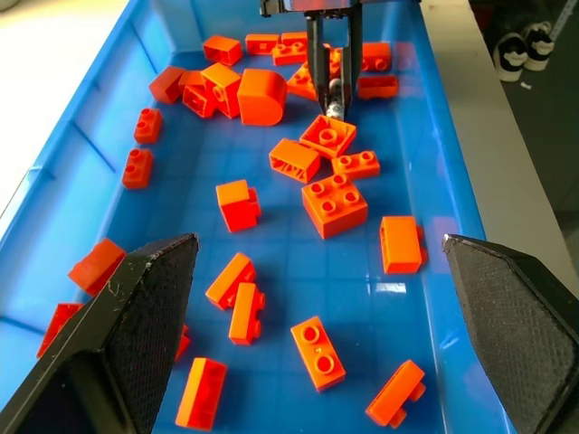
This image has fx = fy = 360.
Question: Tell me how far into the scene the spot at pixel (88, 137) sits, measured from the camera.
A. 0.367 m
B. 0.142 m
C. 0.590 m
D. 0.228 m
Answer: D

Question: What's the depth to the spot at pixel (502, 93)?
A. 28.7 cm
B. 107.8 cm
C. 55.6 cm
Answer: A

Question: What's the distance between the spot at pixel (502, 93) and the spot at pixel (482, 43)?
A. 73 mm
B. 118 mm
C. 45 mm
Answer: A

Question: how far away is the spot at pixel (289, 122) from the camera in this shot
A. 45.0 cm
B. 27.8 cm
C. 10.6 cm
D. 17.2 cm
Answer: B

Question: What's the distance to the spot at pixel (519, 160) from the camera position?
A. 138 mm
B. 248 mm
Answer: B

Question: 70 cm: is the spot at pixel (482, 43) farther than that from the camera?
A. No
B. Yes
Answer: A

